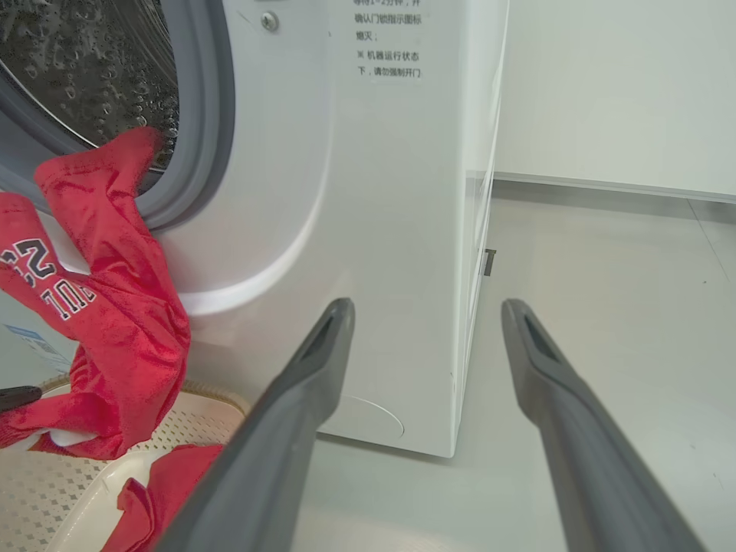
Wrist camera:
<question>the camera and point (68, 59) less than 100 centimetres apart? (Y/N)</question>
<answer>Y</answer>
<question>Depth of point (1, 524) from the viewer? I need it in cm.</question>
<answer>Approx. 37.0 centimetres</answer>
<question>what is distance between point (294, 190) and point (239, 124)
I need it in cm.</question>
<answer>Approx. 4.6 centimetres</answer>
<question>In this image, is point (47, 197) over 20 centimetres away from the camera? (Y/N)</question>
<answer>Y</answer>
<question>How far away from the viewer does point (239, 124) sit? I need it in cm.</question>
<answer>Approx. 22.1 centimetres</answer>
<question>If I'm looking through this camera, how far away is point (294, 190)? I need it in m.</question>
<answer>Approx. 0.237 metres</answer>
